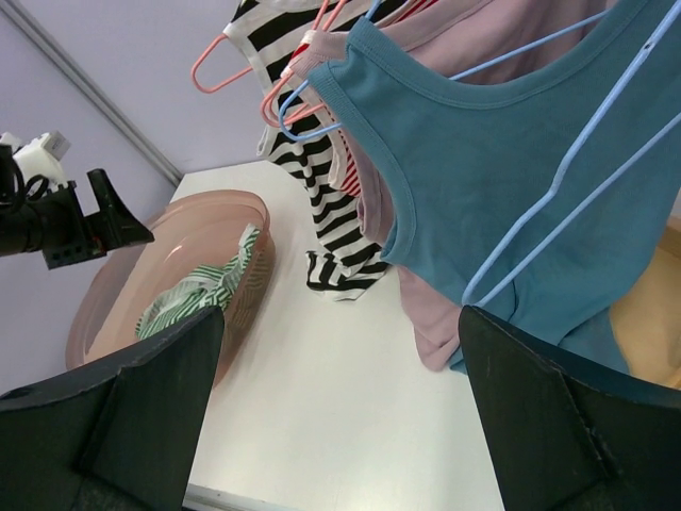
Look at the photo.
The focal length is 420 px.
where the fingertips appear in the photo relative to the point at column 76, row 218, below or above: below
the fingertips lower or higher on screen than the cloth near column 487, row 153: lower
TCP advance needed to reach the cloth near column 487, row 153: 9.0 in
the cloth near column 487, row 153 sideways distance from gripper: right by 5.1 in
